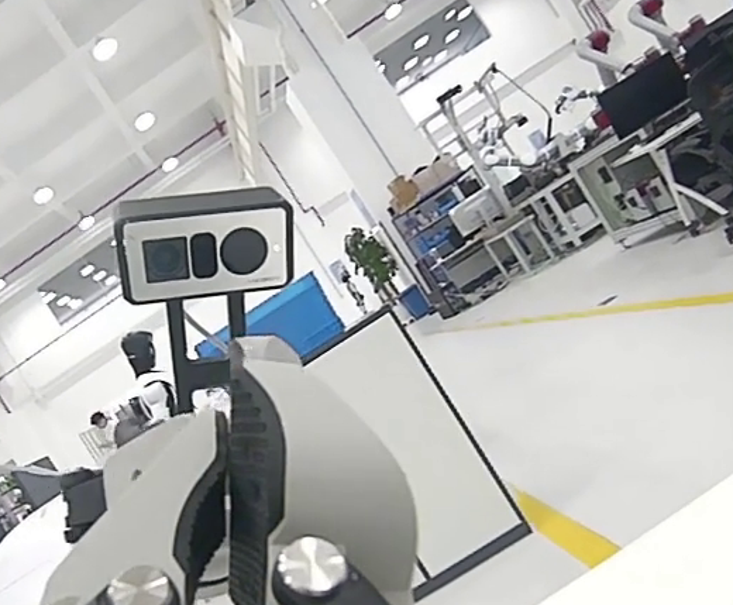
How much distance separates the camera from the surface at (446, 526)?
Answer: 226.8 cm
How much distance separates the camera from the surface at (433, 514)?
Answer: 226.4 cm
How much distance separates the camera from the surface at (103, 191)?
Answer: 648.6 cm
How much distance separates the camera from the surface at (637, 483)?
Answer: 225.7 cm
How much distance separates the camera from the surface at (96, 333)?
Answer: 603.2 cm
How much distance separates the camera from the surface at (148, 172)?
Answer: 675.1 cm
